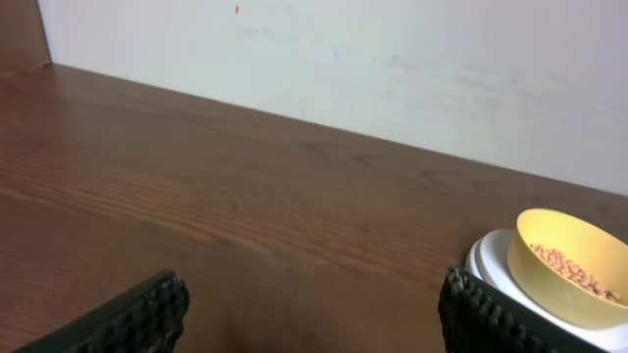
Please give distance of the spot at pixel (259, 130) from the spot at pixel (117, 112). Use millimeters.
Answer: About 216 mm.
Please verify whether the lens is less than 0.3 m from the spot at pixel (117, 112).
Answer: no
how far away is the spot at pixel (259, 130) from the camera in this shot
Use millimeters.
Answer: Depth: 532 mm.
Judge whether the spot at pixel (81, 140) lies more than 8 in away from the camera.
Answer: yes
